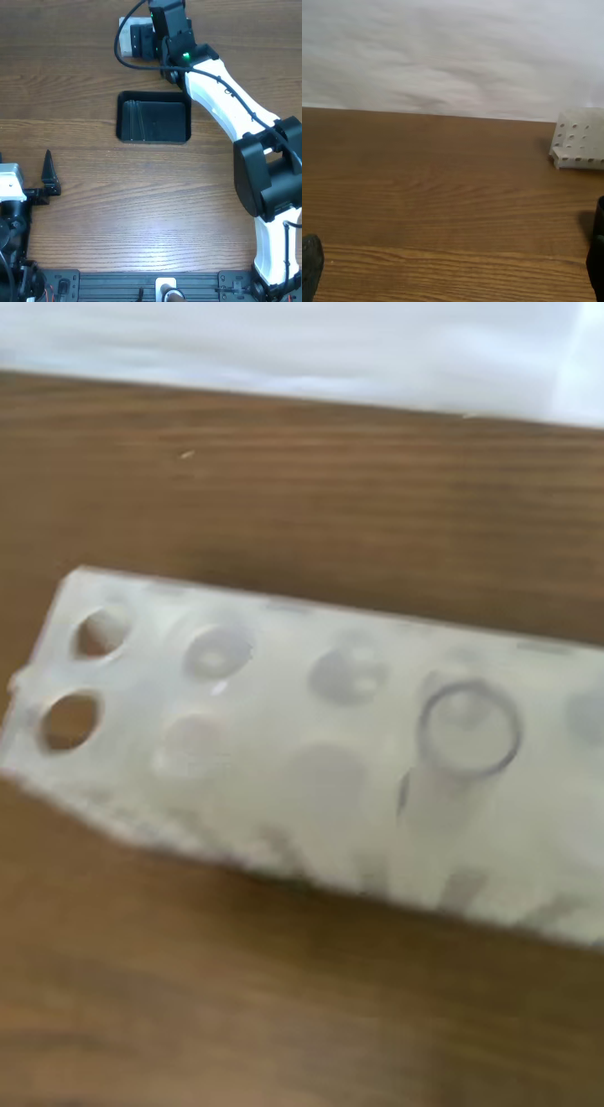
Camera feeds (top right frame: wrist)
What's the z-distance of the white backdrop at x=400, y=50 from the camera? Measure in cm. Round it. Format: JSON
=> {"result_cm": 56}
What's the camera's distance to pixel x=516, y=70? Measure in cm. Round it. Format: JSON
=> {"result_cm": 58}
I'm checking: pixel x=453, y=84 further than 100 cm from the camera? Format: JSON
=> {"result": false}
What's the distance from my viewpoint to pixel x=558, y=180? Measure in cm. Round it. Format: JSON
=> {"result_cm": 43}
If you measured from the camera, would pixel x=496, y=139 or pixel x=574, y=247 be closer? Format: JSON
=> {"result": "pixel x=574, y=247"}
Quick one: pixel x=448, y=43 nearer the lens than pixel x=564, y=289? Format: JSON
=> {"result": false}
